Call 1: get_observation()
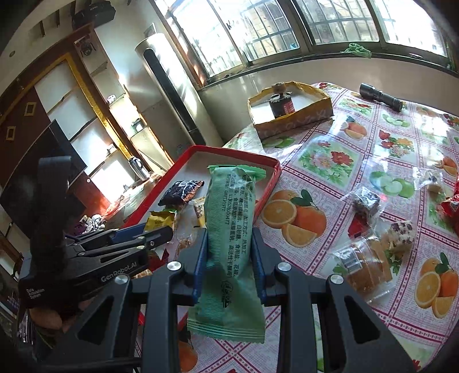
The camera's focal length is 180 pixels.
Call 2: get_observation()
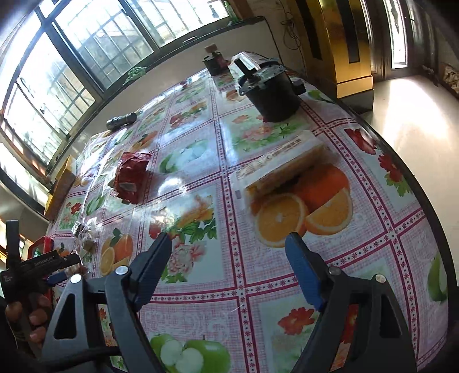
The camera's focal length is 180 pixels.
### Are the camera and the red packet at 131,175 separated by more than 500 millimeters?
No.

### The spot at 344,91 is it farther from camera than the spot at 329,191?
Yes.

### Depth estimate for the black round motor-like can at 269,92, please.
Maybe 167 millimeters.

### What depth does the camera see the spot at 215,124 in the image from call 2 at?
Around 258 millimeters.

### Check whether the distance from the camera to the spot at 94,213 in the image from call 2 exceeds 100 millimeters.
Yes.

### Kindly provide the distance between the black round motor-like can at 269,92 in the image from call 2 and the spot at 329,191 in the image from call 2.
~120 millimeters

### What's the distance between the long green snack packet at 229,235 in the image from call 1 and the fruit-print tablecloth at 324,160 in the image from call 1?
approx 232 millimeters

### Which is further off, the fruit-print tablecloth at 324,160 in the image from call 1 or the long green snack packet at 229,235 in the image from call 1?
The fruit-print tablecloth is more distant.

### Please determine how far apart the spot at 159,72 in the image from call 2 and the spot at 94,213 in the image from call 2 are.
Around 1089 millimeters, point to point.

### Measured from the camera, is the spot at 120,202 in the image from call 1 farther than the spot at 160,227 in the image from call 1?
Yes.

